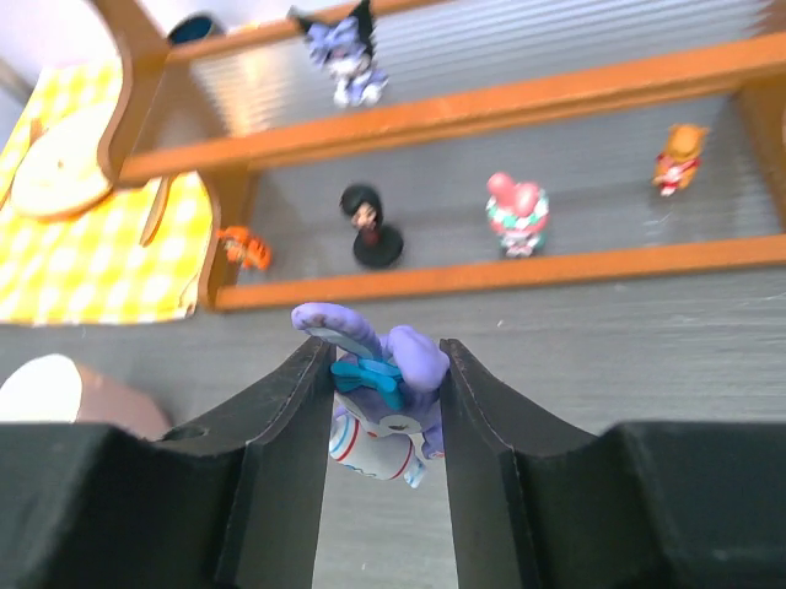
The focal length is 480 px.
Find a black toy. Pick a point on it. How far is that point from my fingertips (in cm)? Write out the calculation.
Where the fingertips would meet: at (385, 352), depth ≈ 14.9 cm
Black toy: at (377, 248), depth ≈ 41.6 cm
Ahead = object depth - fingertip depth = 41.6 - 14.9 = 26.7 cm
Right of the fingertips ≈ -1.2 cm
Down from the fingertips ≈ -5.7 cm
Straight-line distance = √(ahead² + right² + down²) = √(26.7² + (-1.2)² + (-5.7)²) = 27.3 cm
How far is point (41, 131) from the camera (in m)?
0.697
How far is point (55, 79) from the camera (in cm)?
74.8
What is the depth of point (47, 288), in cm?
52.7
